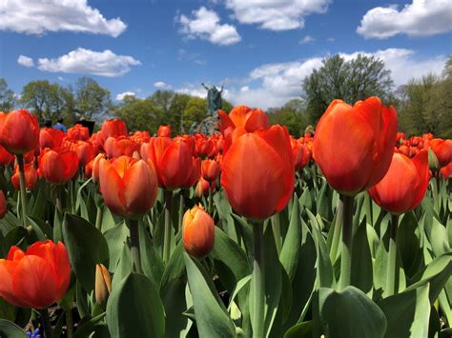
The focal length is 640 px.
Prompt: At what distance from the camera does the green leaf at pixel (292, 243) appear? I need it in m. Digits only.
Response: 0.605

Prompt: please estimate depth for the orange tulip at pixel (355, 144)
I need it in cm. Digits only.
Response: 47.5

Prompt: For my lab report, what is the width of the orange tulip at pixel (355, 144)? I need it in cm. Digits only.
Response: 6.0

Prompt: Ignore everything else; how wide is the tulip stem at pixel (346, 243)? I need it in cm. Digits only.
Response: 0.8

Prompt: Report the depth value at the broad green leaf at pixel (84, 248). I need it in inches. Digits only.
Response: 25.9

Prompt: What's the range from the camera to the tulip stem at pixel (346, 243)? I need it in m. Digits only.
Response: 0.503

